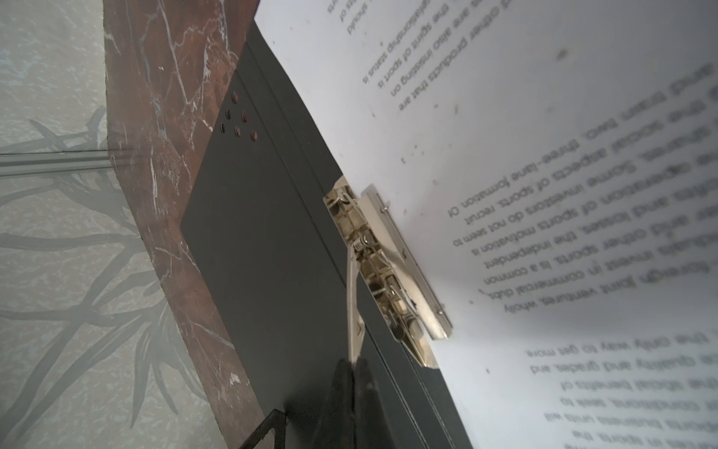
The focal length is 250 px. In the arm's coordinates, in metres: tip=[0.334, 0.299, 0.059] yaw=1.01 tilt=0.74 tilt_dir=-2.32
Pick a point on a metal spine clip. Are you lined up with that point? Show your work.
Metal spine clip: pixel (400, 289)
Going straight down, the gripper lands at: (397, 319)
Error right in the picture ≈ 0.000 m
Error up in the picture ≈ 0.015 m
Picture right, in the arm's axes = (cos(yaw), sin(yaw)) = (cos(1.01), sin(1.01)) = (0.532, 0.847)
Picture up, in the arm's axes = (-sin(yaw), cos(yaw)) = (-0.847, 0.532)
Move = error right × picture right + error up × picture up = 0.000 × (0.532, 0.847) + 0.015 × (-0.847, 0.532) = (-0.013, 0.008) m
Target = tip + move = (0.334, 0.299) + (-0.013, 0.008) = (0.321, 0.307) m
Distance to move = √((-0.013)² + 0.008²) = 0.015 m
Lined up (within 0.02 m)? 0.015 < 0.02, so yes
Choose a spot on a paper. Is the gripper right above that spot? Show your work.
Paper: pixel (524, 120)
Going straight down, the gripper lands at: (397, 319)
Error right in the picture ≈ 0.034 m
Error up in the picture ≈ 0.081 m
Picture right, in the arm's axes = (cos(yaw), sin(yaw)) = (cos(1.01), sin(1.01)) = (0.532, 0.847)
Picture up, in the arm's axes = (-sin(yaw), cos(yaw)) = (-0.847, 0.532)
Move = error right × picture right + error up × picture up = 0.034 × (0.532, 0.847) + 0.081 × (-0.847, 0.532) = (-0.051, 0.072) m
Target = tip + move = (0.334, 0.299) + (-0.051, 0.072) = (0.283, 0.371) m
Distance to move = √((-0.051)² + 0.072²) = 0.088 m
Lined up (within 0.02 m)? 0.088 ≥ 0.02, so no
